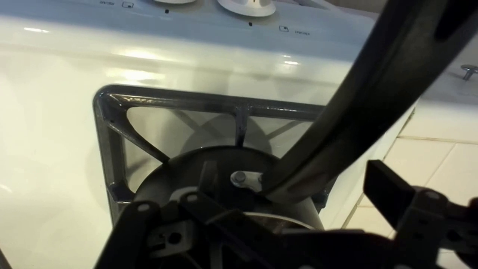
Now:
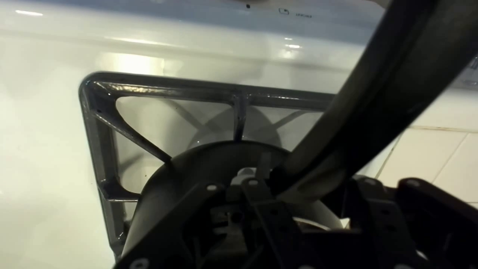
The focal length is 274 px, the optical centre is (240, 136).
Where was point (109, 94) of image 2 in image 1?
[120, 105]
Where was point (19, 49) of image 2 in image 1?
[40, 64]
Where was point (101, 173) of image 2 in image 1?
[110, 177]
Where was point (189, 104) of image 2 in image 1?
[194, 113]
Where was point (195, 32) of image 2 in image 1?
[202, 50]
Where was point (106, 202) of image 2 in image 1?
[115, 204]
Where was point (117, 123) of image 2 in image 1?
[127, 131]
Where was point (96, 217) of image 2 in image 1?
[103, 217]
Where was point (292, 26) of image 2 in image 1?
[291, 43]
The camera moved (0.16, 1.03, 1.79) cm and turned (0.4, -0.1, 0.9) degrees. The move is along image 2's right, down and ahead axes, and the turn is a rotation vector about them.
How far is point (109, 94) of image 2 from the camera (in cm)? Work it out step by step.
Same point in image 1: (120, 105)
Lens distortion: small
Without the rotation = (120, 105) rotated by (-0.4, 0.1, -0.9) degrees = (120, 109)
Parallax in y = 109 − 94 = 15 px
Pixels from centre = 109 − 136 = -27 px
Depth = (focal length × move down − pixels from centre × move ahead) / parallax = (274 × 1.03 − (-27) × 1.79) / 15 = (282.22 − (-48.33)) / 15 = 330.55 / 15 = 22.0 cm
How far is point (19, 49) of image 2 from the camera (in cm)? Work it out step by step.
Same point in image 1: (40, 64)
Lens distortion: small
Without the rotation = (40, 64) rotated by (-0.4, 0.1, -0.9) degrees = (40, 69)
Parallax in x = 40 − 19 = 21 px
Pixels from centre = 40 − 240 = -200 px
Depth = (focal length × move right − pixels from centre × move ahead) / parallax = (274 × 0.16 − (-200) × 1.79) / 21 = (43.84 − (-358)) / 21 = 401.84 / 21 = 19.1 cm
